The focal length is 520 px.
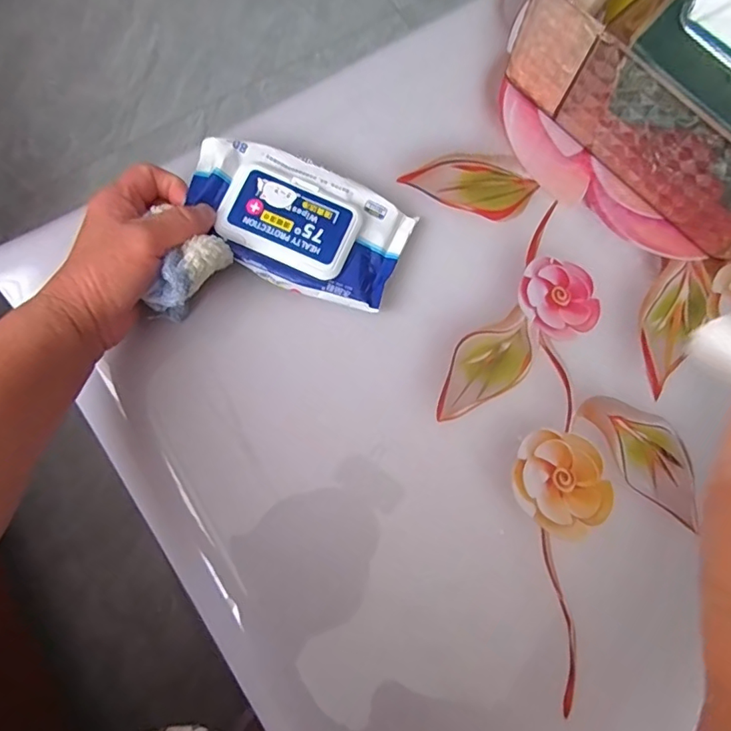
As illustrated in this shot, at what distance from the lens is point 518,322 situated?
0.381 meters

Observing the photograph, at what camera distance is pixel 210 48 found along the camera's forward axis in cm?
90.2

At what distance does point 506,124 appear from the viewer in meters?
0.412

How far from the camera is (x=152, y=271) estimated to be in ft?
1.058

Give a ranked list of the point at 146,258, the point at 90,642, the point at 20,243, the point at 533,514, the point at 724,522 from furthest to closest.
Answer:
the point at 90,642
the point at 20,243
the point at 533,514
the point at 146,258
the point at 724,522

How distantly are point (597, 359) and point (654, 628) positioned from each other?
0.742 ft

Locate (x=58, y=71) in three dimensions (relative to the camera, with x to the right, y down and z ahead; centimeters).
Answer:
(-52.2, -50.0, 87.8)

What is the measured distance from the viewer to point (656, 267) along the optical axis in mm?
390

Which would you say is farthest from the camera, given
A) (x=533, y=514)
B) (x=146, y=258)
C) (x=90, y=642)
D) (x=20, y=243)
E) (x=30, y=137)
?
(x=30, y=137)

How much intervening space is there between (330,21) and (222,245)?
2.664 ft

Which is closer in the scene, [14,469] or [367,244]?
[14,469]

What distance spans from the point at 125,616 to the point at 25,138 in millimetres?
785

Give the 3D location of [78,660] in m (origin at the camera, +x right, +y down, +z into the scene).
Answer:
(-0.387, 0.399, 0.697)

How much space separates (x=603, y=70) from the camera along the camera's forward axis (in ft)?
1.138

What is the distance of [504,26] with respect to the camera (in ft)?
1.402

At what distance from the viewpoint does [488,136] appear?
41.0cm

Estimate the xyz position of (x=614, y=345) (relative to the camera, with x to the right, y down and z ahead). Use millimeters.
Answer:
(182, -15, 377)

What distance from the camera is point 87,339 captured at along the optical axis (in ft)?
1.014

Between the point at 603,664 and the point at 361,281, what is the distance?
37.4 cm

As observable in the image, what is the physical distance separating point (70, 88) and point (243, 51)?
0.981 ft

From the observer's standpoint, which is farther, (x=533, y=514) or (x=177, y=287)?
(x=533, y=514)

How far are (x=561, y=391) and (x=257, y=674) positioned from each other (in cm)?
30.4

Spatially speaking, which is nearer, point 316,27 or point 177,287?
point 177,287
